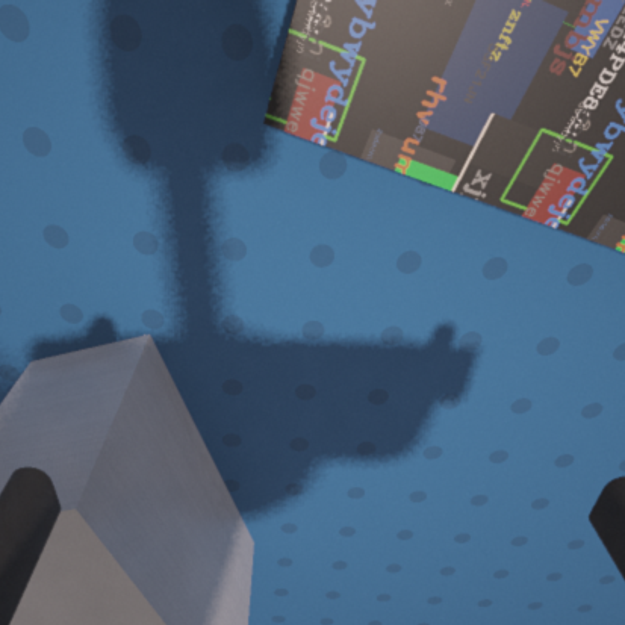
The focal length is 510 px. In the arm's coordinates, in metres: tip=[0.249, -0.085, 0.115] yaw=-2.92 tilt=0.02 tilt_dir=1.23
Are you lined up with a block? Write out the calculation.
Block: at (117, 539)
Where the gripper would land: (313, 274)
Gap right in the picture ≈ -0.056 m
Gap up in the picture ≈ -0.048 m
Picture right, in the arm's axes = (cos(yaw), sin(yaw)) = (cos(-2.92), sin(-2.92)) = (-0.976, -0.220)
Picture up, in the arm's axes = (-sin(yaw), cos(yaw)) = (0.220, -0.976)
Move = gap right × picture right + gap up × picture up = -0.056 × (-0.976, -0.220) + (-0.048) × (0.220, -0.976) = (0.044, 0.059) m
Target = tip + move = (0.249, -0.085) + (0.044, 0.059) = (0.293, -0.026) m
Length of the move = √(0.044² + 0.059²) = 0.074 m
Lined up (within 0.02 m)? 0.074 ≥ 0.02, so no
